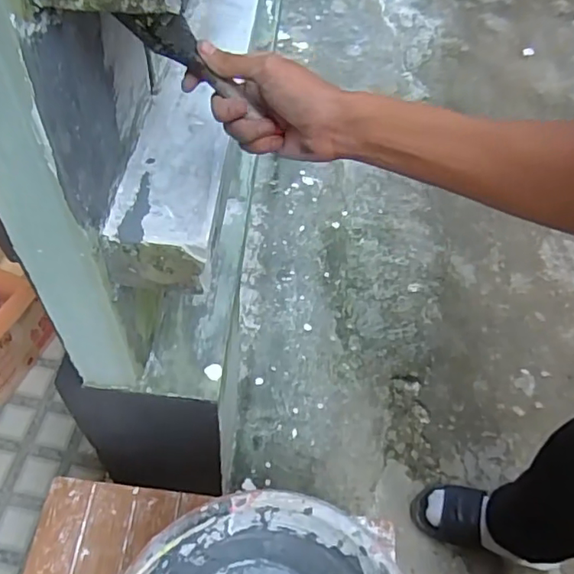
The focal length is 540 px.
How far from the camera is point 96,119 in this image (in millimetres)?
404

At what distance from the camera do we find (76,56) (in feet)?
1.15

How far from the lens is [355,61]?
217.3 cm

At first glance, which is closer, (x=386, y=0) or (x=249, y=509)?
(x=249, y=509)

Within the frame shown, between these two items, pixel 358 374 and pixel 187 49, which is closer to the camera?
pixel 187 49

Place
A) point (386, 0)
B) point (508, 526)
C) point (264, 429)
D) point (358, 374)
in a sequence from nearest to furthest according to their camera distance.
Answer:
point (508, 526)
point (264, 429)
point (358, 374)
point (386, 0)

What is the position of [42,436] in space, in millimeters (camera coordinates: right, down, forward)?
(-546, 329, 1192)

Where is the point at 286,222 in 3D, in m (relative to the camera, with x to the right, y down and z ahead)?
(-0.004, -0.196, 1.577)

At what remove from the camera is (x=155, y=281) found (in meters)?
0.51

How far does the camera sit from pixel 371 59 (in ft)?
7.19

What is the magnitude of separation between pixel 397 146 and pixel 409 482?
0.97 m

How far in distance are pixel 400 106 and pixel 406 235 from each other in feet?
4.00

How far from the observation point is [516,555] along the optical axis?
3.540 feet

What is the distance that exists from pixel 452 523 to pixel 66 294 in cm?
94.1

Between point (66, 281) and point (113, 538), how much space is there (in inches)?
14.81

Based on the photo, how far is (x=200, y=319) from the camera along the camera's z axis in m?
0.74

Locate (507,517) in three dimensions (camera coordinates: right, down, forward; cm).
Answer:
(35.7, 37.2, 91.8)

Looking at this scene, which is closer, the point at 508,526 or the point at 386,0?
the point at 508,526

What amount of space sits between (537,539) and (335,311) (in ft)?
2.17

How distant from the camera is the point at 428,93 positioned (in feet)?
6.91

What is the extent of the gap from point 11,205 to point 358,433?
3.255 ft

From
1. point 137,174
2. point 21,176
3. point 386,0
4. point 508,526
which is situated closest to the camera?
point 21,176

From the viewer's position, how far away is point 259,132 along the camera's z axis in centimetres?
43.2
